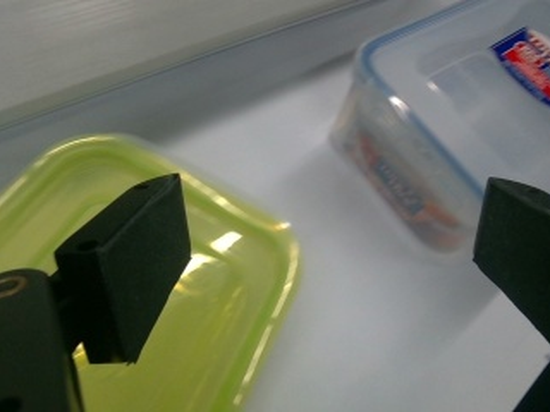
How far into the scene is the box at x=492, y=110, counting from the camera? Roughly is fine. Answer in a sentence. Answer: From the lens, the box at x=492, y=110 is about 7 inches away.
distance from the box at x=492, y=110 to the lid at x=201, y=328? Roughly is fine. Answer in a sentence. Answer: In the real scene, the box at x=492, y=110 and the lid at x=201, y=328 are separated by 7 inches, point to point.
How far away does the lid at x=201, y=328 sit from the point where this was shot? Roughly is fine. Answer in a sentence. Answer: The camera is separated from the lid at x=201, y=328 by 7 inches.
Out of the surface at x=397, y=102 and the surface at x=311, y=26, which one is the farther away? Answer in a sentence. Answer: Depth comparison of the surface at x=397, y=102 and the surface at x=311, y=26: the farther is the surface at x=311, y=26.
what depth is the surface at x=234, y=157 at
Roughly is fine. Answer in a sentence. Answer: The distance from the camera to the surface at x=234, y=157 is 9 inches.
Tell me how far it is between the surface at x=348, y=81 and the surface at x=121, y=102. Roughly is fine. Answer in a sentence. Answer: The direct distance between the surface at x=348, y=81 and the surface at x=121, y=102 works out to 6 inches.
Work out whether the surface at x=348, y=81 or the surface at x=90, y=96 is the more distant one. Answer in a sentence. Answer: Of the surface at x=348, y=81 and the surface at x=90, y=96, the one farther from the camera is the surface at x=348, y=81.
